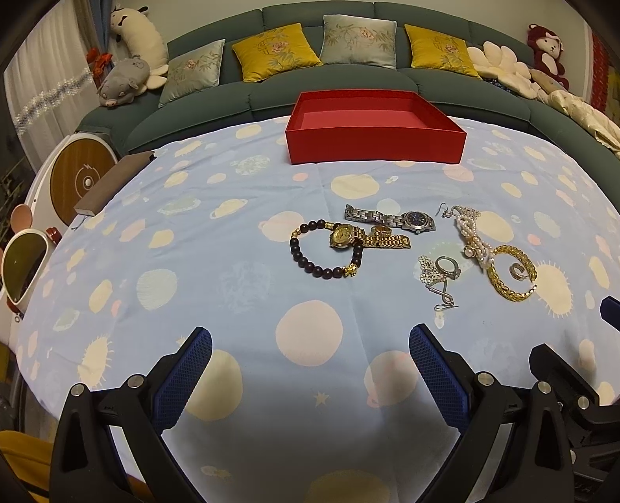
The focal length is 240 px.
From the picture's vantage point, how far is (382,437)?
0.352 ft

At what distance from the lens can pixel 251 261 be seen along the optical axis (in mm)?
208

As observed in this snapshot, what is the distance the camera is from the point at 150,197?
0.322 meters

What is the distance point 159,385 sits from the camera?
6.2 cm

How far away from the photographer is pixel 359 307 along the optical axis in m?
0.167

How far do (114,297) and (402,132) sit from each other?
38.5cm

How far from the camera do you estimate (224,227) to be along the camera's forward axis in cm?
24.3

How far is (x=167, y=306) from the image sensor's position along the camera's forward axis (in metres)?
0.185

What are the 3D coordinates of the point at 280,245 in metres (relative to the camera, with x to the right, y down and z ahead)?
(-0.026, -0.005, 0.216)

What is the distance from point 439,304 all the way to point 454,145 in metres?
0.231

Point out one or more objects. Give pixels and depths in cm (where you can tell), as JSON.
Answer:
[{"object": "pale blue planet-print cloth", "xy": [216, 248], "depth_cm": 22.4}, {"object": "brown notebook", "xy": [113, 180], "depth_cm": 39.4}, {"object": "dark bead bracelet", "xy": [326, 252]}, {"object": "red box", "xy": [375, 129], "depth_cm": 26.2}]

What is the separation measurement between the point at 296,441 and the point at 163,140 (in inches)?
48.46

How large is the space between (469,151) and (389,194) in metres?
0.212

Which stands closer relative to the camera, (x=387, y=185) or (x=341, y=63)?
(x=387, y=185)

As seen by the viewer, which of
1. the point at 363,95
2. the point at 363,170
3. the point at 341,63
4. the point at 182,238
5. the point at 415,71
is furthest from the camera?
the point at 341,63

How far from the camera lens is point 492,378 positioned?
5.9 cm

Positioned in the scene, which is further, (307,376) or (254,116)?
(254,116)

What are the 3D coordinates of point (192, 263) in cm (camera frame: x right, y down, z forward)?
(-11.3, 1.0, 21.6)
